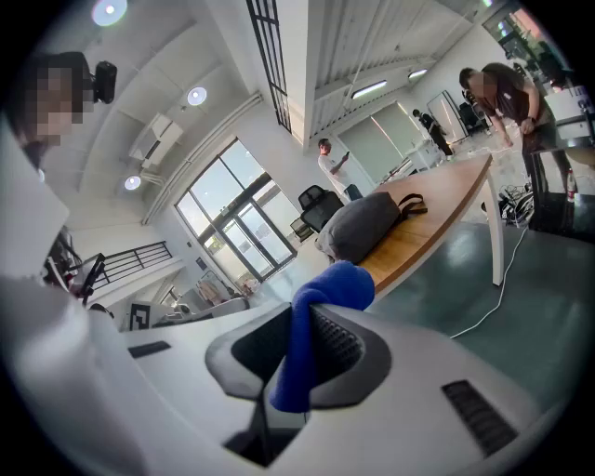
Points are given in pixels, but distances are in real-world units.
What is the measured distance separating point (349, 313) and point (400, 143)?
5744mm

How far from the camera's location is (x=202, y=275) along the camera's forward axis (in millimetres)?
4500

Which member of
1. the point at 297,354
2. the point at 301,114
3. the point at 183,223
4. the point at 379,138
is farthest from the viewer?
the point at 183,223

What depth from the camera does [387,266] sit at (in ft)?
1.114

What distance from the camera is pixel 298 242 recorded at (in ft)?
15.037

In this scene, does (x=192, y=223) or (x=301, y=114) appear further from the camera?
(x=192, y=223)

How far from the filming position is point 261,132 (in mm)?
3814

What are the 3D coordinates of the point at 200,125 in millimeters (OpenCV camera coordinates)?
(-3222, -3579, 3372)

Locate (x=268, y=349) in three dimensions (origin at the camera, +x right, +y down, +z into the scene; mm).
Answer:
(-19, 74, 74)

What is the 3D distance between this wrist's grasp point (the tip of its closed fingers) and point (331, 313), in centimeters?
3.8

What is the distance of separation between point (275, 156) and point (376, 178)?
316.7 centimetres

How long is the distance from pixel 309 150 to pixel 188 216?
4.916 m

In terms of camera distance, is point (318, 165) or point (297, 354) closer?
point (297, 354)

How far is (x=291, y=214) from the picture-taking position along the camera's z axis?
444.8 centimetres

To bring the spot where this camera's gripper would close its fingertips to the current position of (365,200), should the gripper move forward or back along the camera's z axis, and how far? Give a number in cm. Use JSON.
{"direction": "forward", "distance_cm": 37.8}

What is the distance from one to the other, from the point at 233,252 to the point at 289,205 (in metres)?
2.518

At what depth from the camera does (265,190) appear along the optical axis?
4.400m

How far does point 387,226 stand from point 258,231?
4459 millimetres

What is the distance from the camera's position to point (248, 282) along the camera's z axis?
14.807 feet

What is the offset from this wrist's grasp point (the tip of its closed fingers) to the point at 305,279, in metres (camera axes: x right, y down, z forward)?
(0.040, 0.162, 0.539)

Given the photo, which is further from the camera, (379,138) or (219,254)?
(219,254)

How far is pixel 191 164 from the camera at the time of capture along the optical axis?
3833 mm

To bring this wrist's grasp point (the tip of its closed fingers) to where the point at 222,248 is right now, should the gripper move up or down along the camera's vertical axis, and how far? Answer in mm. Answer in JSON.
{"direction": "down", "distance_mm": 479}

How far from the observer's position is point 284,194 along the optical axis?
4376mm

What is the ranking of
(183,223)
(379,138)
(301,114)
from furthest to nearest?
(183,223)
(379,138)
(301,114)

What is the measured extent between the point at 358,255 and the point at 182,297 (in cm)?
635.6

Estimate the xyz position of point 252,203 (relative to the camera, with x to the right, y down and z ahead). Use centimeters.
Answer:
(-151.2, -101.1, 445.0)
